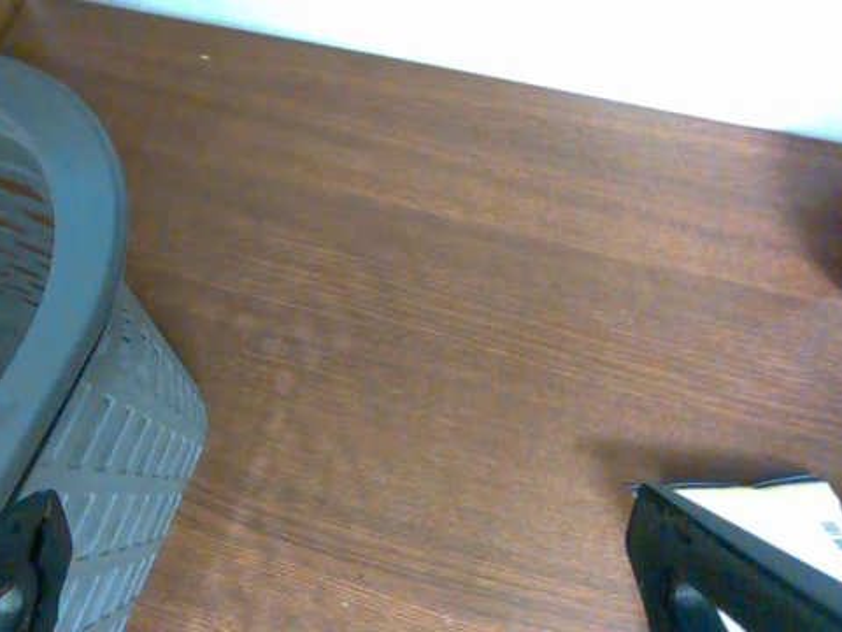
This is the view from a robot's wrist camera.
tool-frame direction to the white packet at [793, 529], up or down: Down.
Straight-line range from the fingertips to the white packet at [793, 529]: 0.391 metres.
